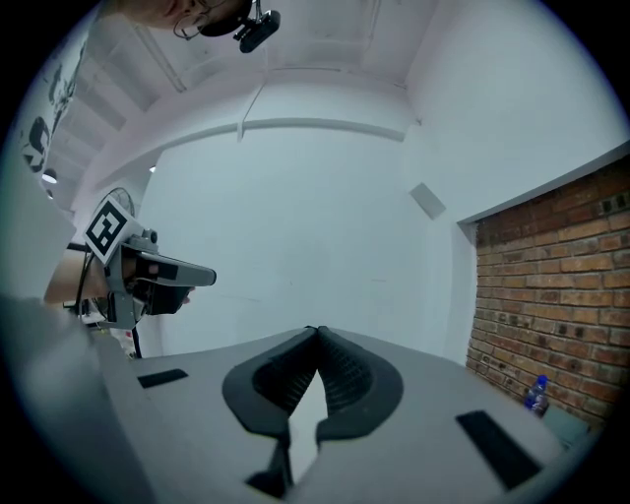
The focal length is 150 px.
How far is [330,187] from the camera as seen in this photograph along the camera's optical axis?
94.1 centimetres

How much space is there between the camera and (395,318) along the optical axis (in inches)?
31.84

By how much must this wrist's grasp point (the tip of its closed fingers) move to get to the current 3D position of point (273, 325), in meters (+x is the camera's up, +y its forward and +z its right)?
(-0.390, 0.708, -0.250)

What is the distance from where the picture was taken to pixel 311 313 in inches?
32.38

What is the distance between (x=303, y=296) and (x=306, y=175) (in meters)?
0.794

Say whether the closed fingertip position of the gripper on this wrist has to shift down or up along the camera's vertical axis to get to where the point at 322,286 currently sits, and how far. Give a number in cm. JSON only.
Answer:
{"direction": "down", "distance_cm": 15.5}

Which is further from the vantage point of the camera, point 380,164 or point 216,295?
point 380,164

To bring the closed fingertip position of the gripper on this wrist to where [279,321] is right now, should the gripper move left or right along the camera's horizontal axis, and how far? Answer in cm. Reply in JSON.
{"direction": "left", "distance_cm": 21.3}

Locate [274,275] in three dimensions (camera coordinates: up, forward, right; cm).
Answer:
(-14.3, 86.0, -25.1)

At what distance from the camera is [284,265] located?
0.868 m

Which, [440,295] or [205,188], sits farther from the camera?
[205,188]

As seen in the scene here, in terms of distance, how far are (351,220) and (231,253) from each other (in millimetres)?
793

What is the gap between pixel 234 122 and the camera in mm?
982

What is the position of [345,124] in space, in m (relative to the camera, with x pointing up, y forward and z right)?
(1.037, 0.990, 0.235)

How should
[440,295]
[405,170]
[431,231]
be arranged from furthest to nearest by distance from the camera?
[405,170], [431,231], [440,295]

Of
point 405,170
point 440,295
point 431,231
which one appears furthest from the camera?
point 405,170

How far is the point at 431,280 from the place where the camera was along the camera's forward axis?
83.2 cm

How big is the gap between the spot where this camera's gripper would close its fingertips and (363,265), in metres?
0.809

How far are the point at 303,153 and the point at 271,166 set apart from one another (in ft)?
0.861

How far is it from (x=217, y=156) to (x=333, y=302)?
1482 mm

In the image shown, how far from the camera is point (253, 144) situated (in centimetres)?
101.8

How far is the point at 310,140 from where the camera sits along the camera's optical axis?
1010mm

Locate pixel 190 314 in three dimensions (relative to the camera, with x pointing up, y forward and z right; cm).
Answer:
(-44.8, 81.8, -88.8)

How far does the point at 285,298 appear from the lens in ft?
2.749

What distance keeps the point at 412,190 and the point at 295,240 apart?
0.875m

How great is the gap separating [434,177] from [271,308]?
4.459 feet
